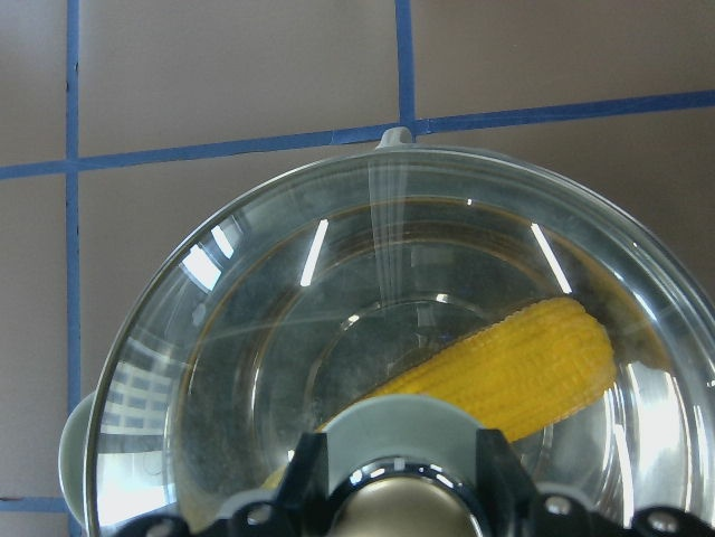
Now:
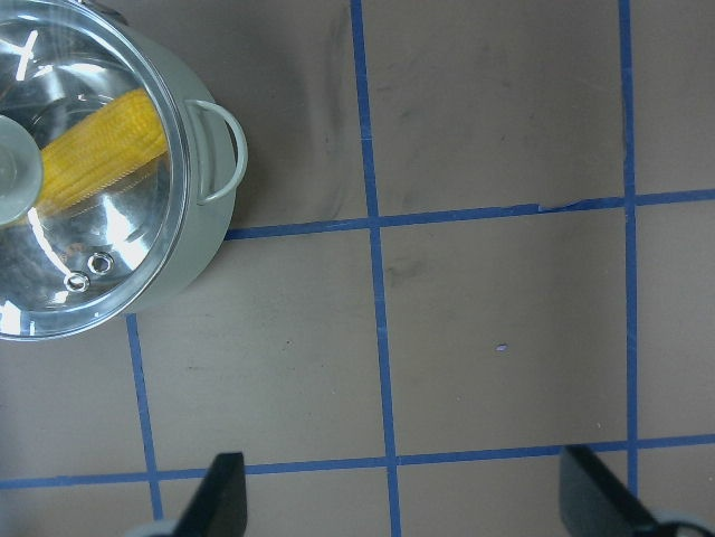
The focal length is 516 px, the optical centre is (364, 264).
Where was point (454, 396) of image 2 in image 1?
out of view
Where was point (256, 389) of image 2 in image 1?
out of view
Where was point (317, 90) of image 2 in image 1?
out of view
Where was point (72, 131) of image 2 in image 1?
[446, 366]
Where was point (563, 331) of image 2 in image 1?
out of view
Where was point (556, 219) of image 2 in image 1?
out of view
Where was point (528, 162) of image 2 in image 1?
out of view
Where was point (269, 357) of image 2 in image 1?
out of view
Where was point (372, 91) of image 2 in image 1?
out of view
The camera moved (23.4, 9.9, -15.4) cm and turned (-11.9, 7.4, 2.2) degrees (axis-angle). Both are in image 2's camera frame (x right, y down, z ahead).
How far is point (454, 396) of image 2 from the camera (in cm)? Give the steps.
Match in image 1: out of view, so can't triangulate
Depth ~ 50.7 cm
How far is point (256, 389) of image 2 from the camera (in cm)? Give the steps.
Match in image 1: out of view, so can't triangulate
Depth ~ 51.2 cm
